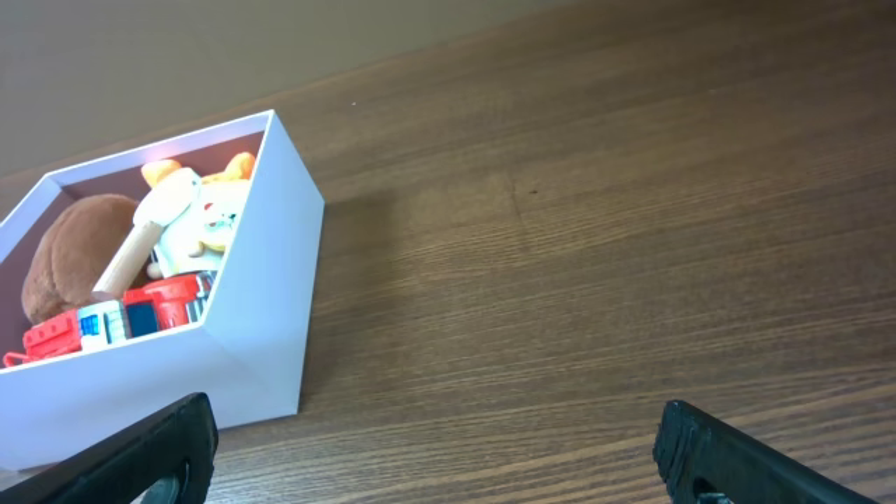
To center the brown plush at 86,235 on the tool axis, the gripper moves 22.7 cm to the left and 3.9 cm down.
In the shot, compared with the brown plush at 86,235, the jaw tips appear lower.
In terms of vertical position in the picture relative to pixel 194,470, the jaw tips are further up.
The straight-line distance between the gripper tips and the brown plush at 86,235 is 29.8 cm.
